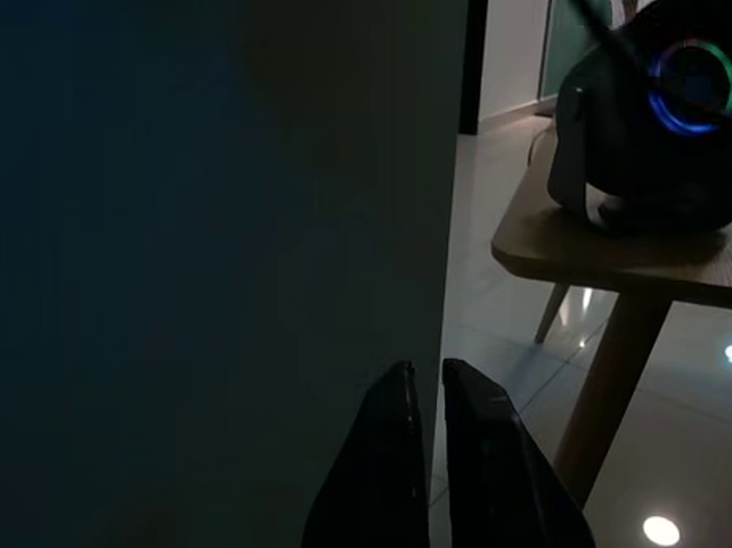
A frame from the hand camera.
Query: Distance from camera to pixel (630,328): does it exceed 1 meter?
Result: No.
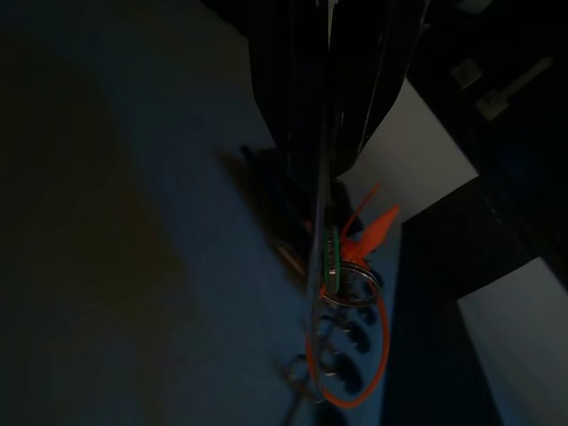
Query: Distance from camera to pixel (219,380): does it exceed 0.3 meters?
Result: No.
